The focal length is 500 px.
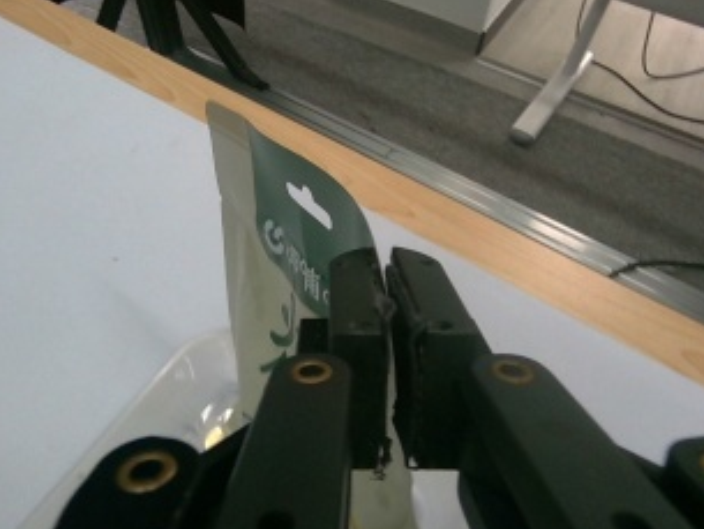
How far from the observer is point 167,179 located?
357mm

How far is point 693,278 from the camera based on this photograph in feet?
3.613

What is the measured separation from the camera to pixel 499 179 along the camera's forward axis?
4.074ft

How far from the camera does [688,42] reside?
1.649 metres

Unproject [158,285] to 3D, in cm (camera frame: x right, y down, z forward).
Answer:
(-12.1, 1.3, 30.8)

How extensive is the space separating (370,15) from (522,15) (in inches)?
20.43

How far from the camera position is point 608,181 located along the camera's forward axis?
125.9 centimetres

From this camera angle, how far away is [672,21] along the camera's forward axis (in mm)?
1716

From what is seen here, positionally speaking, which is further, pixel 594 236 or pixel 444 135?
pixel 444 135

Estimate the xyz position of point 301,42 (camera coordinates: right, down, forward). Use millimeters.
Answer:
(-156, -679, 1528)

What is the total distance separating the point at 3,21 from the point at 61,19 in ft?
0.174

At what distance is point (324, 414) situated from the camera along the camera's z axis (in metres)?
0.062

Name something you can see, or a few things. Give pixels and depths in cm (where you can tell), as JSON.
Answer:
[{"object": "pouch", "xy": [282, 264]}, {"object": "white desk leg", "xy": [559, 75], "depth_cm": 141.9}]

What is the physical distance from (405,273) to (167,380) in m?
0.219

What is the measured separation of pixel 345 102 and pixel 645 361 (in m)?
1.199

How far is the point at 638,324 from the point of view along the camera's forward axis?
1.087 feet

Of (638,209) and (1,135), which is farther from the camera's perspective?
(638,209)

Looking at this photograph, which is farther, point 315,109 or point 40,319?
point 315,109
